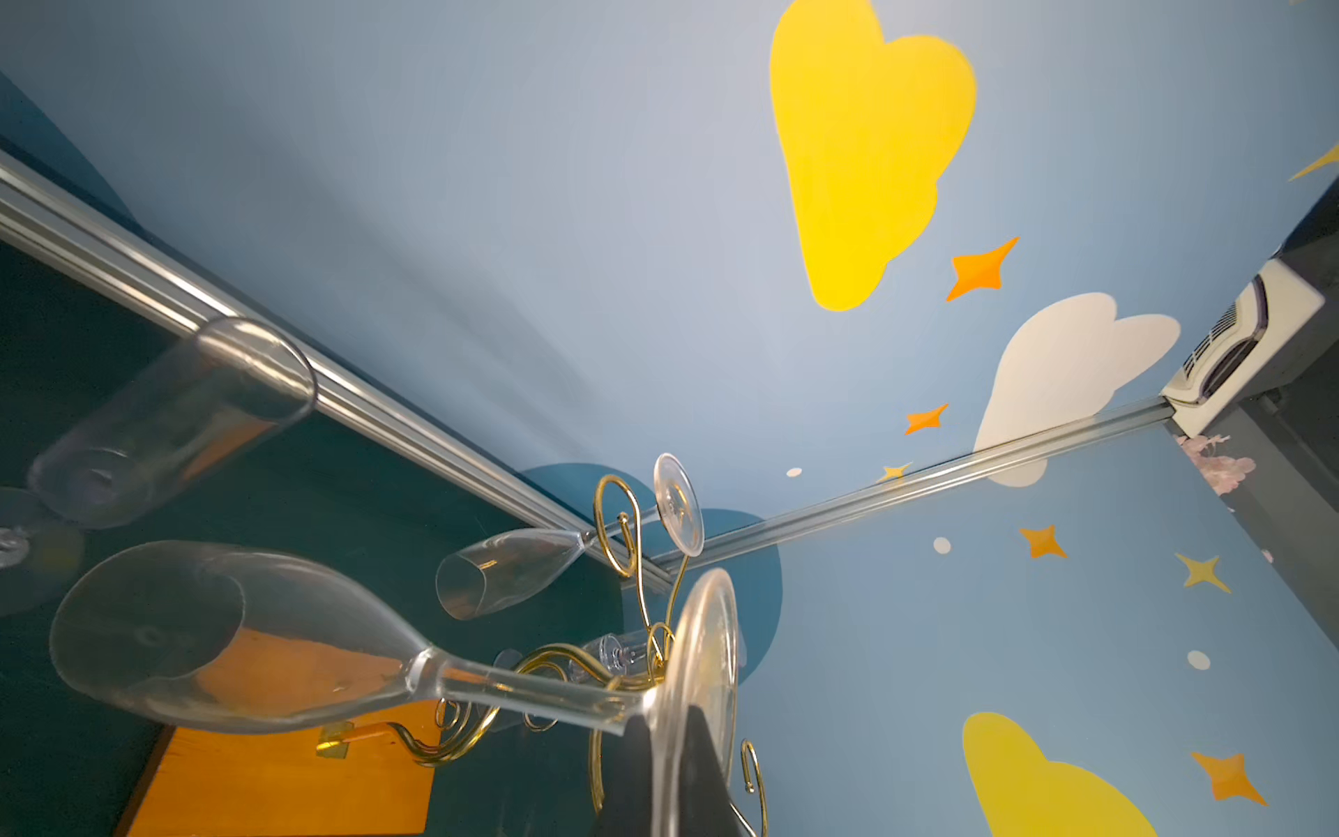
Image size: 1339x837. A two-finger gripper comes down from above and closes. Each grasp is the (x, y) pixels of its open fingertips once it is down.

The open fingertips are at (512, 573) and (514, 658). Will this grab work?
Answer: No

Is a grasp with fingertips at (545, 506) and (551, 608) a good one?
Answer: Yes

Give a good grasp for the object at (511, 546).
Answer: [[517, 522], [566, 591]]

